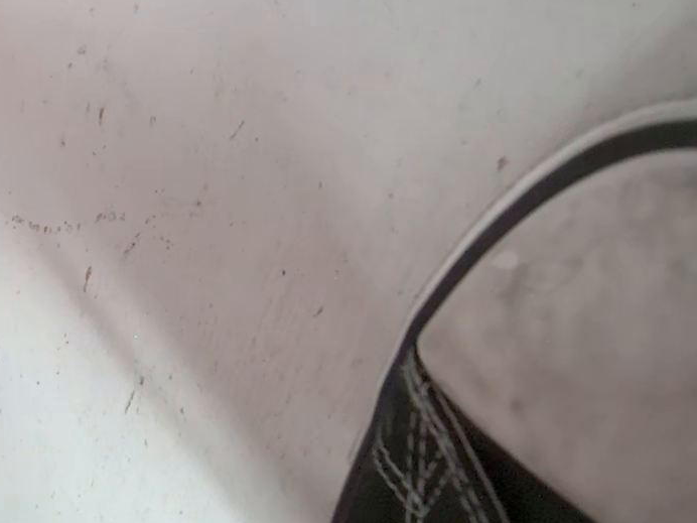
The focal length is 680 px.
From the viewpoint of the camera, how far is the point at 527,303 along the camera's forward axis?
4.17 inches

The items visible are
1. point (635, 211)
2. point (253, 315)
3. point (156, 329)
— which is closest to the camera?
point (635, 211)

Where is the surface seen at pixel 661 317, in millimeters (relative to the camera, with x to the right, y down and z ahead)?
(36, 7, 93)

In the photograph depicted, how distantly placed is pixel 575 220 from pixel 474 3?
7.0cm

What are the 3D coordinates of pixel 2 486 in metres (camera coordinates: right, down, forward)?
(-0.176, 0.107, 0.313)

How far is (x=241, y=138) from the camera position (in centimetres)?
20.4

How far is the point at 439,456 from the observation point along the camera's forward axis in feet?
0.383

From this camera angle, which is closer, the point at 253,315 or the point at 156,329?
the point at 253,315

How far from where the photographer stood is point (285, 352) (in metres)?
0.189

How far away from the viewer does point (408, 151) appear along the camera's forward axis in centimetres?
16.4

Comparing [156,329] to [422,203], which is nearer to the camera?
[422,203]

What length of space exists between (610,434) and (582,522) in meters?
0.012

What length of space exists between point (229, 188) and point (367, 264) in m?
0.059

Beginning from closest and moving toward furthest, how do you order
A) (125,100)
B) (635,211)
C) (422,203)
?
(635,211) < (422,203) < (125,100)

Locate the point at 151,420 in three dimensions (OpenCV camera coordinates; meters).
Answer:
(-0.071, 0.053, 0.230)

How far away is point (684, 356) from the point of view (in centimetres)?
9.1

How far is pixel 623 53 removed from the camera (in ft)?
0.446

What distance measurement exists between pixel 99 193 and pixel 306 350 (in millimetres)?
128

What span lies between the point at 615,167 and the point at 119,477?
206mm

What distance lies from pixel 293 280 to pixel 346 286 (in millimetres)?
19

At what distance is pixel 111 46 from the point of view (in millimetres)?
260

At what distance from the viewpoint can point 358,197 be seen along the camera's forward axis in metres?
0.174
